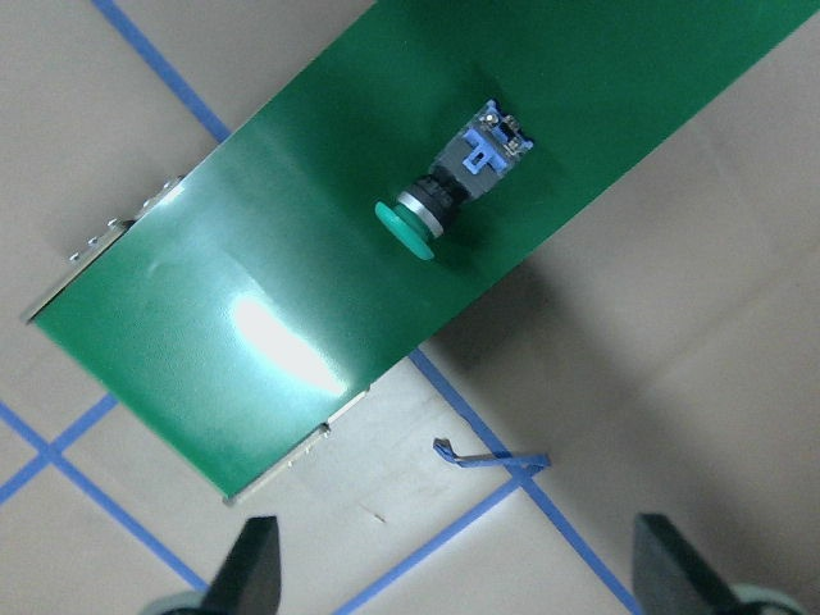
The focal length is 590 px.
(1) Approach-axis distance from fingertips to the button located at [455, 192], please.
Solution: Approximately 16.2 cm.
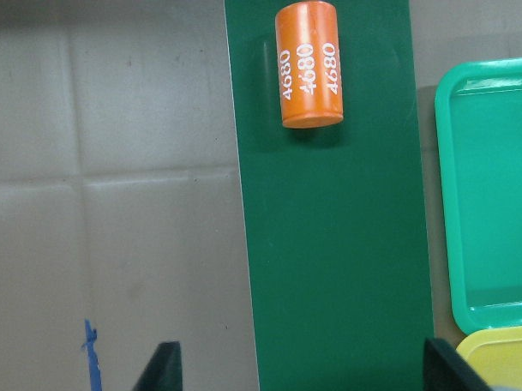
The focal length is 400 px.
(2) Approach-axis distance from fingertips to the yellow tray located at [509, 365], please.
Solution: Approximately 23.4 cm.
